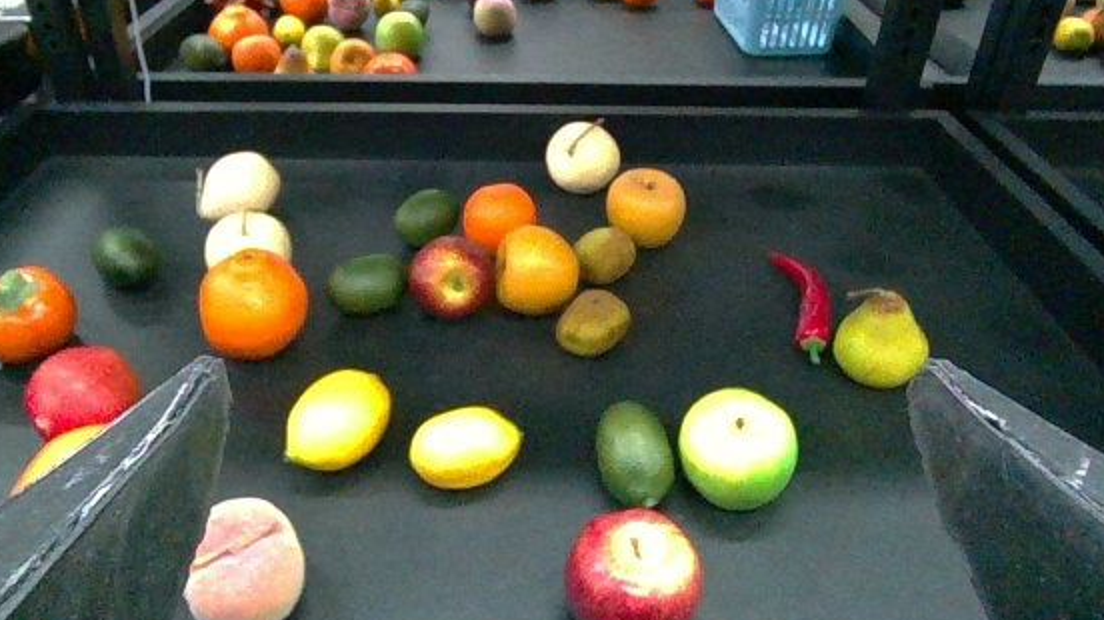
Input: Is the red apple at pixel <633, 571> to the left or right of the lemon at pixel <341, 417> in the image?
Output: right
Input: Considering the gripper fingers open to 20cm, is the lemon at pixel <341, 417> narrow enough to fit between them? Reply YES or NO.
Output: YES
